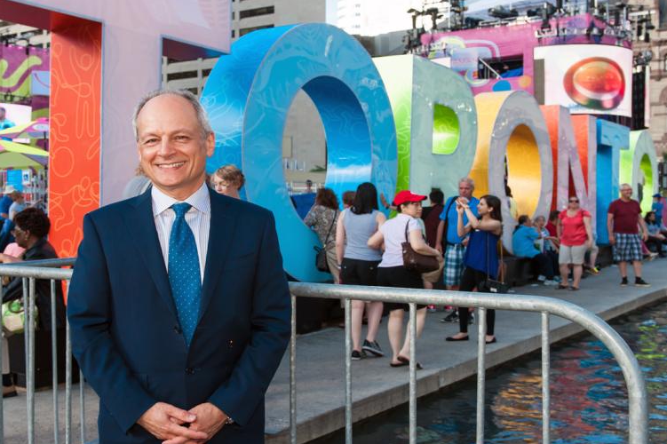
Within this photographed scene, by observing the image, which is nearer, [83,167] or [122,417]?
[122,417]

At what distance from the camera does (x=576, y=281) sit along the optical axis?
1335 cm

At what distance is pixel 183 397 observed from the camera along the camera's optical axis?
2377 mm

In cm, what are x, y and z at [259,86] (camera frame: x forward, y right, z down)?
(843, -80, -146)

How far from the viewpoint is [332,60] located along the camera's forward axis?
31.9 ft

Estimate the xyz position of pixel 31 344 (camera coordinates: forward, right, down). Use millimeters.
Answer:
(3756, -1450, 586)

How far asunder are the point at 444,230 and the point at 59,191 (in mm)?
5216

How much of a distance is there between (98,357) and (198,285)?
1.22ft

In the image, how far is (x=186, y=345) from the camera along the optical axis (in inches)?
94.2

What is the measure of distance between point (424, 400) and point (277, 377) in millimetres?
1249

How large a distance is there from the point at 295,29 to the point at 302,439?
17.2 ft

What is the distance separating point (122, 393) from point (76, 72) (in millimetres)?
5423

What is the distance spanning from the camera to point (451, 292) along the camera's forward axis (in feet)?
9.28

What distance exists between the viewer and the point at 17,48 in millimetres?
42488

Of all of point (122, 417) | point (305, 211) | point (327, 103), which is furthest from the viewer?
point (305, 211)

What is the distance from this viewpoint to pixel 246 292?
2.52 m

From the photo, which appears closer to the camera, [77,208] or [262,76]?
[77,208]

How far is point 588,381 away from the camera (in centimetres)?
724

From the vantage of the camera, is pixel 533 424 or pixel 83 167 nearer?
pixel 533 424

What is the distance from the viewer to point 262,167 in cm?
850

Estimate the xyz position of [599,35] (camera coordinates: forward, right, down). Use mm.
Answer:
(46427, 15909, -11163)

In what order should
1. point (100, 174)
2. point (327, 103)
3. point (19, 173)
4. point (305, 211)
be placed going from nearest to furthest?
point (100, 174) → point (327, 103) → point (305, 211) → point (19, 173)

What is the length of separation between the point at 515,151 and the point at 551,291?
3.77m
